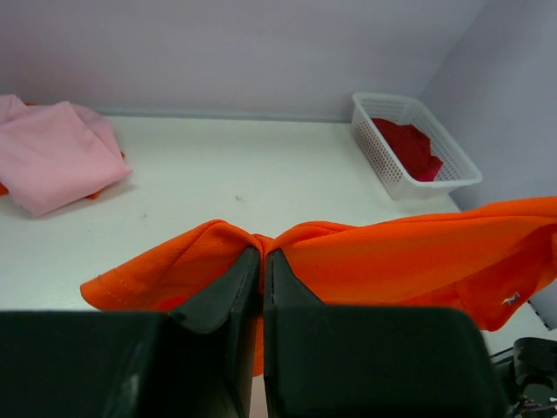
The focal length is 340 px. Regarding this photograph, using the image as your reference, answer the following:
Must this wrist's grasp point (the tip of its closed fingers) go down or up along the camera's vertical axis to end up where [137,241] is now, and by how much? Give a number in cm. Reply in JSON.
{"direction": "down", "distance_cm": 3.1}

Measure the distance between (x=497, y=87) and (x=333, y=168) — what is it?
0.463 metres

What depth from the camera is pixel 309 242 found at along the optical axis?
14.3 centimetres

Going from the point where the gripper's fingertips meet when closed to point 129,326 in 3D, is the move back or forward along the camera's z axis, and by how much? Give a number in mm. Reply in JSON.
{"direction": "back", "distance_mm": 112}

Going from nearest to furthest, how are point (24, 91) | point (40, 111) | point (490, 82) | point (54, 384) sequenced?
point (54, 384)
point (40, 111)
point (24, 91)
point (490, 82)

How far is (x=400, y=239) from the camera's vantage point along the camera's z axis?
0.151 metres

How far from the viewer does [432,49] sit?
933 millimetres

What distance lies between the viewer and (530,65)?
0.785 m

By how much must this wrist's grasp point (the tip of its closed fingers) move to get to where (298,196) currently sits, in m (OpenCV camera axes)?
(0.058, -0.058, 0.630)

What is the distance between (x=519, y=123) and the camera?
818 mm

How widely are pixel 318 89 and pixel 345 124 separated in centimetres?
14.4

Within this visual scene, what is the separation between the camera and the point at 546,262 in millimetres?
193

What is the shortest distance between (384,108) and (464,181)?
0.331 meters

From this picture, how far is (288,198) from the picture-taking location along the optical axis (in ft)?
2.524

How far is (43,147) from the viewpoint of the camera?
0.567m

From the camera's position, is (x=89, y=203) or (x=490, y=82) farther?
(x=490, y=82)

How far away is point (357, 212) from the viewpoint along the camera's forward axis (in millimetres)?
806

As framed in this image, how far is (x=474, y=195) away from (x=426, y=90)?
14.14 inches

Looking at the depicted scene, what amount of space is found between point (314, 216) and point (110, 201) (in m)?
0.415

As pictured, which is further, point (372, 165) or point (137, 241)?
point (372, 165)

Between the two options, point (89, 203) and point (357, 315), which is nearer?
point (357, 315)

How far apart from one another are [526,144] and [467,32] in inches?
13.74

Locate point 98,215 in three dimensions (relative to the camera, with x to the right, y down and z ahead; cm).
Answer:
(-31.6, 0.2, 60.7)

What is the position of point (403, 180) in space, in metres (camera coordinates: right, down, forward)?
(0.301, -0.079, 0.795)

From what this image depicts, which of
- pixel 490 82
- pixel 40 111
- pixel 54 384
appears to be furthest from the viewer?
pixel 490 82

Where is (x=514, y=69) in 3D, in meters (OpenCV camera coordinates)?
(0.581, -0.352, 0.815)

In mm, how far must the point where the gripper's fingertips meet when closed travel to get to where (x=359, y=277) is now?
46
